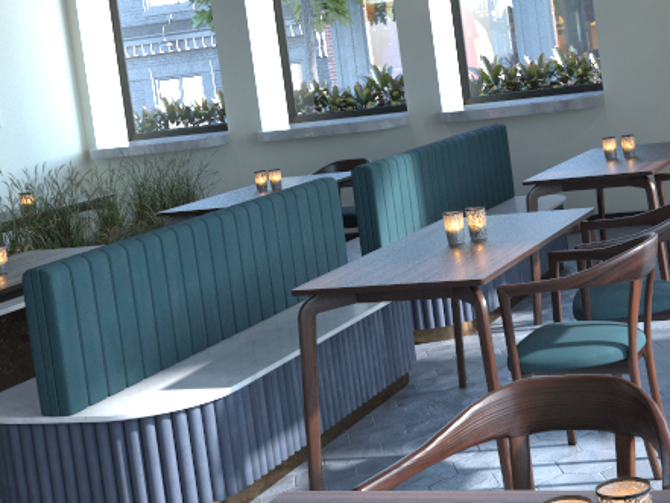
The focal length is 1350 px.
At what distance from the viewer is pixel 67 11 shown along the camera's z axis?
38.3ft

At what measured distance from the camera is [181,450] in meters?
4.64

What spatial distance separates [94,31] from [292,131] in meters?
2.34

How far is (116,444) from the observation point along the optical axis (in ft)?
15.2

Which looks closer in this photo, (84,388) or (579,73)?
(84,388)

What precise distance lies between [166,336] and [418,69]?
5.67 metres

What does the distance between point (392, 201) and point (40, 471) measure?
2.82m

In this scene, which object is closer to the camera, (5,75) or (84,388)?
(84,388)

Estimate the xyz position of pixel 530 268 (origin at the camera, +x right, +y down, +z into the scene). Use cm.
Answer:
(102, 9, 700)

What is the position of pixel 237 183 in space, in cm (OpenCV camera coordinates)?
(-80, -57, 1129)

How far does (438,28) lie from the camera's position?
10411mm

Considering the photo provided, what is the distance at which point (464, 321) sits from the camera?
6.98m

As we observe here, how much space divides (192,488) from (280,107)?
702 centimetres

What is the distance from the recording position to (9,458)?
15.9ft

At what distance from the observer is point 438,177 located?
7685 millimetres

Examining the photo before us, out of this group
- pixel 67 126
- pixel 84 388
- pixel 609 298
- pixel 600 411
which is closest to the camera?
pixel 600 411

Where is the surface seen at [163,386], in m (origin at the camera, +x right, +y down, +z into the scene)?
(-0.59, 0.47, 4.88)

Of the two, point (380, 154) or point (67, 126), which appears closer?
point (380, 154)

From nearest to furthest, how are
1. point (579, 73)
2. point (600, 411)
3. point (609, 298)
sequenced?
point (600, 411) → point (609, 298) → point (579, 73)

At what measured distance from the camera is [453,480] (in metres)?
4.79

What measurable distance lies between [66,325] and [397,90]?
675cm

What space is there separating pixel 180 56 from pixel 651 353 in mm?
7922

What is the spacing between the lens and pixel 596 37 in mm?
10249
